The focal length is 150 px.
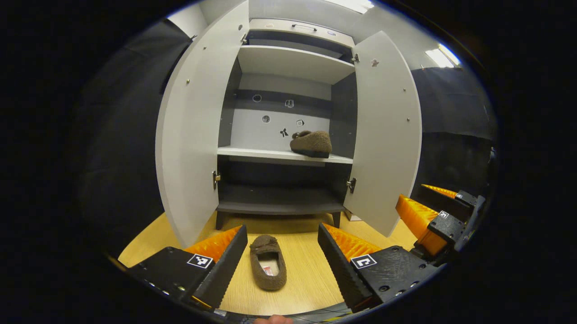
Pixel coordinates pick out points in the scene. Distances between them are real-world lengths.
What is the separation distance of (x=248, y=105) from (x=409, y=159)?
2.336ft

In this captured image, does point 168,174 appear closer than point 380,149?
Yes

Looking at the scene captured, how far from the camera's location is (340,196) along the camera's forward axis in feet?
1.78

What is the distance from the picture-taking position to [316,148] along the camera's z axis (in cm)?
43.8

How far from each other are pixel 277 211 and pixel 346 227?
1.010ft

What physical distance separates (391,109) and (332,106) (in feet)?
1.39

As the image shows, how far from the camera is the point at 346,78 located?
1.697ft

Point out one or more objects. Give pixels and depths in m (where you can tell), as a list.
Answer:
- white shoe cabinet (288, 63): 0.461 m
- brown fuzzy shoe (269, 268)
- wooden floor (307, 279)
- dark bottom shelf (279, 204): 0.476 m

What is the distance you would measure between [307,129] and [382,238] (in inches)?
27.84

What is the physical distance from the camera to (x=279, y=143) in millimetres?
760

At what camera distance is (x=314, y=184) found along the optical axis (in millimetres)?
756

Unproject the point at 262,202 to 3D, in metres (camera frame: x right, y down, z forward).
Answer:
(-0.087, 0.154, 0.482)

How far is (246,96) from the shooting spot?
2.101 feet

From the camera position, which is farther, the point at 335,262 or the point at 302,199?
the point at 302,199

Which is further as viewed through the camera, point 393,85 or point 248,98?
point 248,98

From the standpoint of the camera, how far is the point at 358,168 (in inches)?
17.94

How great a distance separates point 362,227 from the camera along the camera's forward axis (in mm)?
495

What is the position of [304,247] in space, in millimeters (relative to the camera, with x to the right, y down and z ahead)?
(57, 307, 387)
